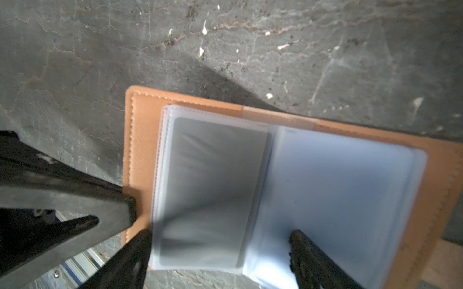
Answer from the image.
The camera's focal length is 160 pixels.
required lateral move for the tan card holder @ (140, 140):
Left.
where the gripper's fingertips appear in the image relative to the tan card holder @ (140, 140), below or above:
Below.
